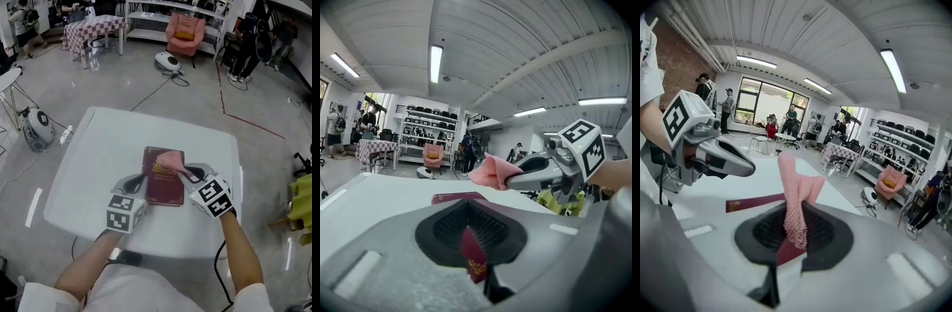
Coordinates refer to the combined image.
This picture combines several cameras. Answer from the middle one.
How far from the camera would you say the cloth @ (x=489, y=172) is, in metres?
0.173 metres

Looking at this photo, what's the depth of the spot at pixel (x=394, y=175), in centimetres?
178.1 centimetres

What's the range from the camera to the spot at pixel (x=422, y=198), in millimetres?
289 millimetres

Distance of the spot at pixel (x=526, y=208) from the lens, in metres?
0.370 metres

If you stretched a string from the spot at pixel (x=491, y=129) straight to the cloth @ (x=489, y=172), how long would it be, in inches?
282.5 inches

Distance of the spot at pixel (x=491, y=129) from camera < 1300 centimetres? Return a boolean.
true

